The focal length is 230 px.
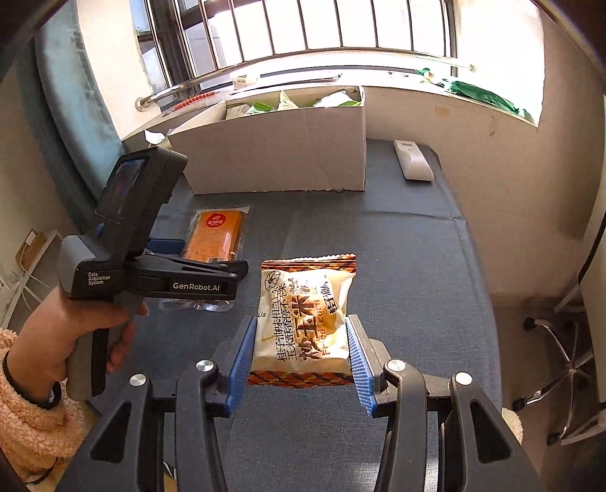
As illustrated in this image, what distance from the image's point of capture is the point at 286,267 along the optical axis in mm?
136

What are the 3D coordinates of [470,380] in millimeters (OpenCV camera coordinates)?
(64, 44, 62)

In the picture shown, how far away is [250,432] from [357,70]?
39.30 inches

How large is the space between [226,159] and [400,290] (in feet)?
0.903

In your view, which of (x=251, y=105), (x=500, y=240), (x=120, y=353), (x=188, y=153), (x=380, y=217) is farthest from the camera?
(x=500, y=240)

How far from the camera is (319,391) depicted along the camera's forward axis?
0.152 metres

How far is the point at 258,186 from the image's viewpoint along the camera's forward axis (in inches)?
12.66

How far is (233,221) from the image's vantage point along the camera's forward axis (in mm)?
270

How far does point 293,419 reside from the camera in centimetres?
14.0

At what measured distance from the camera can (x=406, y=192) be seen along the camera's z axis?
0.934ft

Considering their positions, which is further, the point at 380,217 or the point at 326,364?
the point at 380,217

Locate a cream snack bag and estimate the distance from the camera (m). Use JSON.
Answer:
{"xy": [303, 321], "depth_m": 0.112}

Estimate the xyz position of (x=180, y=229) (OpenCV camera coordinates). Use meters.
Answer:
(-0.172, -0.047, 0.303)

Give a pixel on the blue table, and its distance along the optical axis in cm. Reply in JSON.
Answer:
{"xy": [397, 265], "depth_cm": 21.3}

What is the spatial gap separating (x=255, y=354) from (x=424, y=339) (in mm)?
135

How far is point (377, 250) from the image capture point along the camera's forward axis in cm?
22.8

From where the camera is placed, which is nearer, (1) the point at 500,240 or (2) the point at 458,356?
(2) the point at 458,356

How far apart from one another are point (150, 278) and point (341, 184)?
0.827 ft

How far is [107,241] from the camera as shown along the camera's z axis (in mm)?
102
